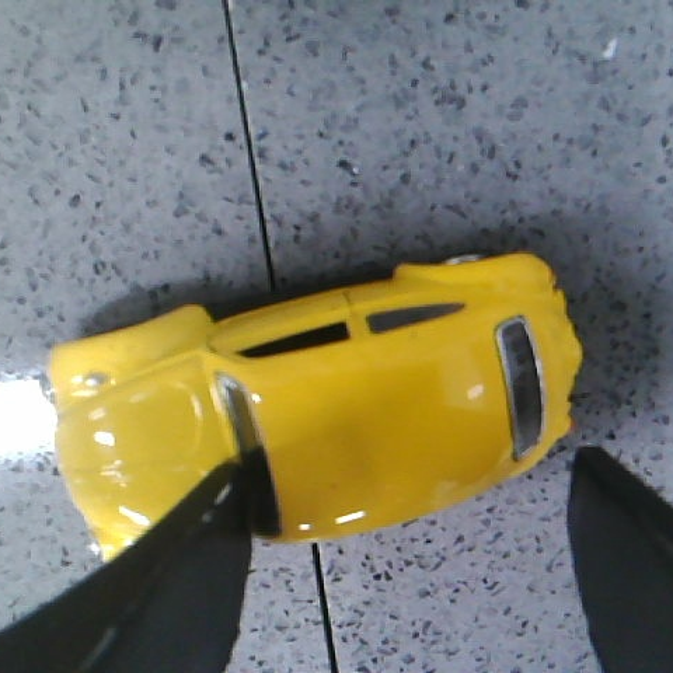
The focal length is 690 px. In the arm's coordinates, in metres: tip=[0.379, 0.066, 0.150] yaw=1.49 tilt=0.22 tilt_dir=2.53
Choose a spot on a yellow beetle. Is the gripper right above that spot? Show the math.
Yellow beetle: at (390, 398)
Going straight down, the gripper lands at: (421, 508)
Gap right in the image: about -0.005 m
Gap up in the image: about 0.020 m
Image right, in the arm's axes = (cos(yaw), sin(yaw)) = (cos(1.49), sin(1.49)) = (0.081, 0.997)
Image up, in the arm's axes = (-sin(yaw), cos(yaw)) = (-0.997, 0.081)
Move = gap right * image right + gap up * image up = -0.005 * (0.081, 0.997) + 0.020 * (-0.997, 0.081) = (-0.020, -0.003) m
Target = tip + move = (0.379, 0.066) + (-0.020, -0.003) = (0.359, 0.063) m
Length of the move = sqrt((-0.020)^2 + (-0.003)^2) = 0.02022 m
Lined up (within 0.02 m)? 0.02022 >= 0.02, so no
